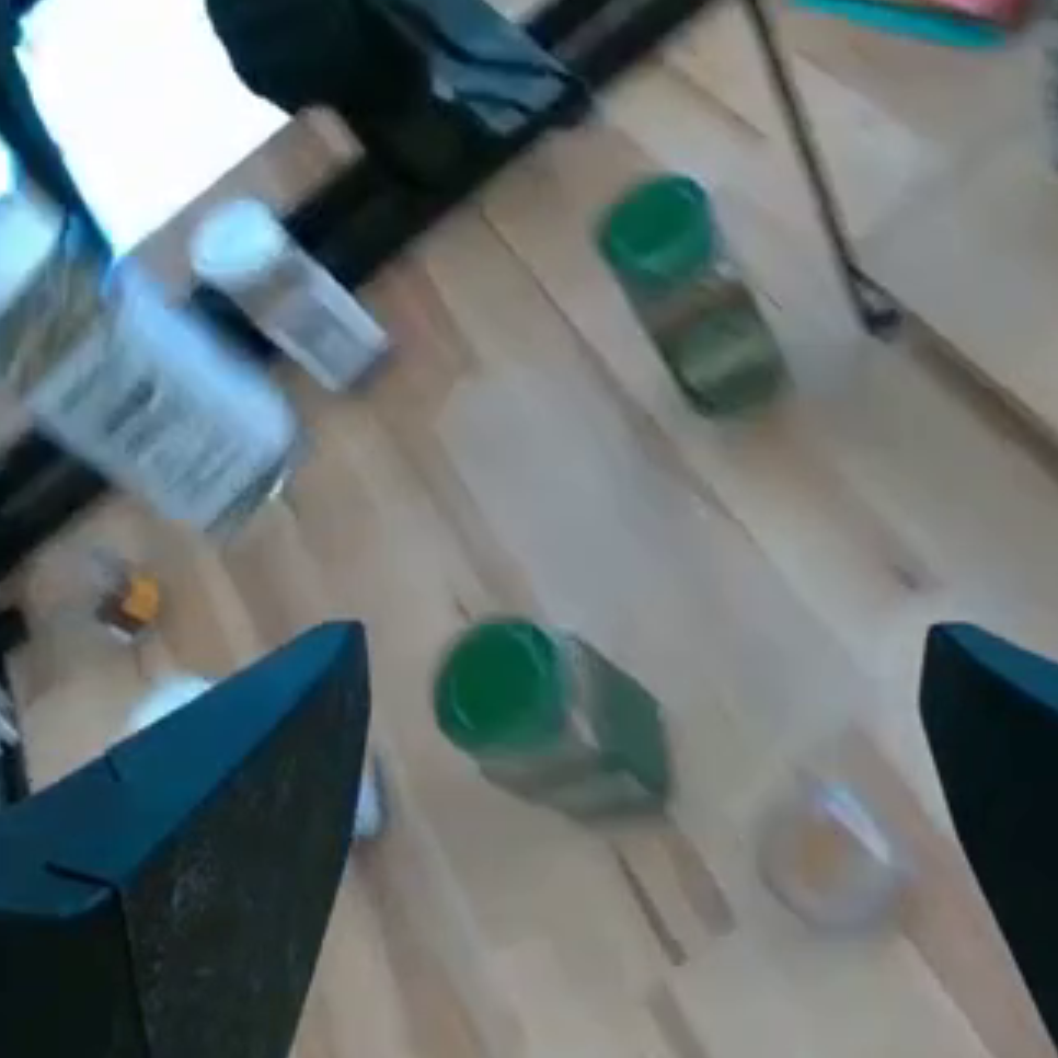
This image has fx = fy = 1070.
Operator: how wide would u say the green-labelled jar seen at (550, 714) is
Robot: I'd say 5.2 centimeters.
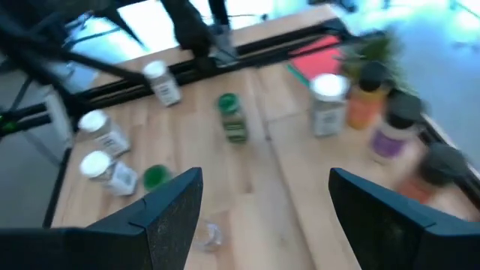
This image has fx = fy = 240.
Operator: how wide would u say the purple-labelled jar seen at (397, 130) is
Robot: I'd say 4.3 centimeters.
